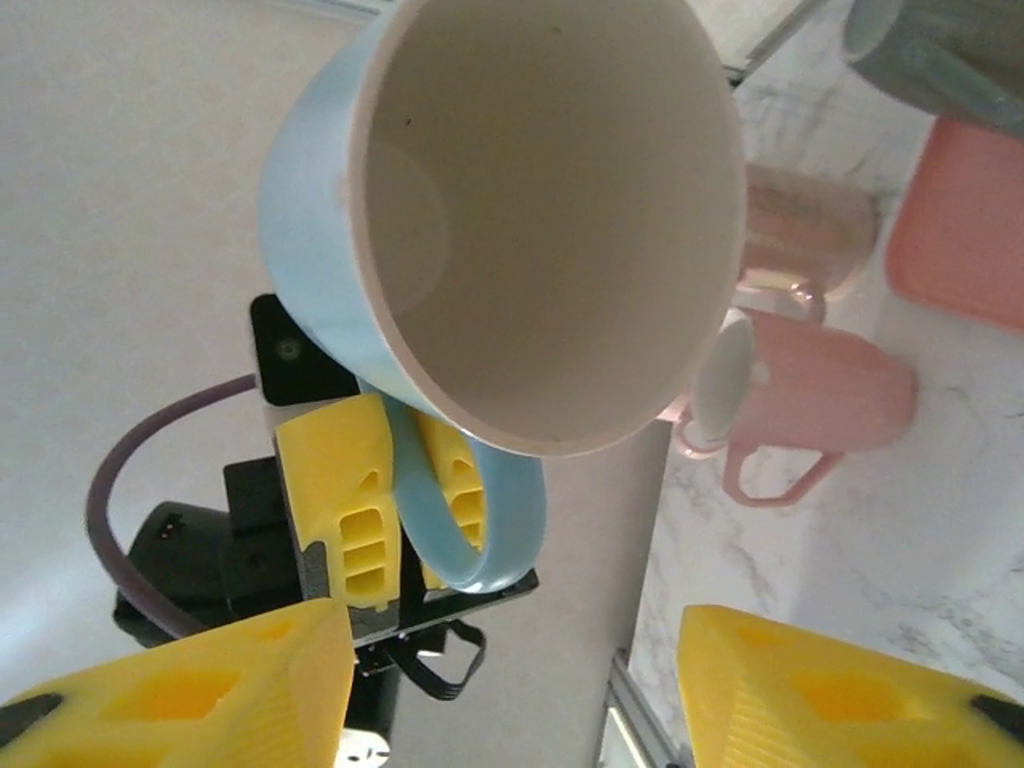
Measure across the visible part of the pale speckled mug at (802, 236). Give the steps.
Physical size ≈ 8.3 cm
Edges: (789, 294), (817, 177)
Apparent size = sqrt((817 - 789)^2 + (294 - 177)^2) = 120 px
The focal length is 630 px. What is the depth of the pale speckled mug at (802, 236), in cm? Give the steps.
Distance from the camera = focal length * physical size / apparent size = 630 * 8.3 / 120 = 43.6 cm
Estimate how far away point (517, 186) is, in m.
0.161
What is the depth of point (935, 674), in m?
0.068
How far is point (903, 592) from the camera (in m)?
0.359
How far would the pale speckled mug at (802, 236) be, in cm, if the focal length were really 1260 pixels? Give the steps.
Distance from the camera = focal length * physical size / apparent size = 1260 * 8.3 / 120 = 87.2 cm
